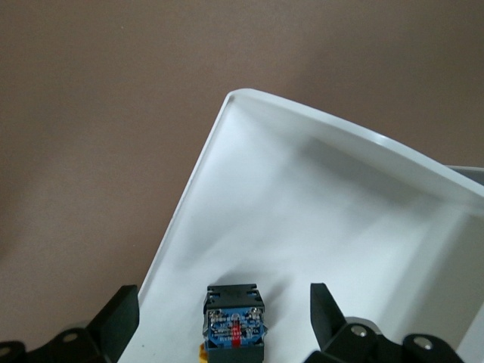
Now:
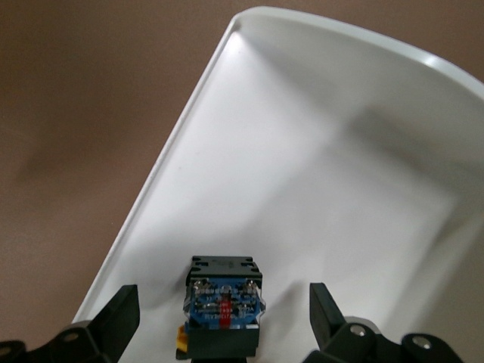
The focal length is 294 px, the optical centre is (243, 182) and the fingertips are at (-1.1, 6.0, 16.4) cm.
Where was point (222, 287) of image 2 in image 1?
[232, 315]
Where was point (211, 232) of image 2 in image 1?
[221, 266]
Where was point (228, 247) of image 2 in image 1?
[236, 277]
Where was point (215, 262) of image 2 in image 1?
[226, 293]
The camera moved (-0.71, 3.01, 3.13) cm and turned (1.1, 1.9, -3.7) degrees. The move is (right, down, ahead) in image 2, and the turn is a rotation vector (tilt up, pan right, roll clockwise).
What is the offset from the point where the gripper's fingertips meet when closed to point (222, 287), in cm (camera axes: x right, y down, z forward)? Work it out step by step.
Same point in image 1: (232, 315)
Lens distortion: small
Without the rotation = (232, 315) rotated by (-1.1, -1.9, 3.7) degrees = (213, 321)
Disparity in y = 321 - 287 = 34 px
Pixels from centre = 321 - 182 = 139 px
Depth = (focal length * move down - pixels from centre * move ahead) / disparity = (294 * 3.01 - 139 * 3.13) / 34 = (884.94 - 435.07) / 34 = 449.87 / 34 = 13.2 cm
Right of the camera = (x - centre x) * depth / focal length = (222 - 243) * 13.2 / 294 = -0.9 cm
Down from the camera = (y - centre y) * depth / focal length = (287 - 182) * 13.2 / 294 = 4.7 cm
Offset = (right, down, depth) - fingertips = (-0.9, 4.7, 13.2) - (-1.1, 6.0, 16.4) = (0.2, -1.3, -3.2) cm
Between the fingers? maybe
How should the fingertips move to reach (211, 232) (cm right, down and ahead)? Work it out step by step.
Same point in image 1: (221, 266)
Lens distortion: small
Without the rotation = (221, 266) rotated by (-1.1, -1.9, 3.7) degrees = (205, 270)
Disparity in y = 270 - 232 = 38 px
Pixels from centre = 270 - 182 = 88 px
Depth = (focal length * move down - pixels from centre * move ahead) / disparity = (294 * 3.01 - 88 * 3.13) / 38 = (884.94 - 275.44) / 38 = 609.5 / 38 = 16.0 cm
Right of the camera = (x - centre x) * depth / focal length = (211 - 243) * 16.0 / 294 = -1.7 cm
Down from the camera = (y - centre y) * depth / focal length = (232 - 182) * 16.0 / 294 = 2.7 cm
Offset = (right, down, depth) - fingertips = (-1.7, 2.7, 16.0) - (-1.1, 6.0, 16.4) = (-0.6, -3.3, -0.4) cm
Between the fingers? no
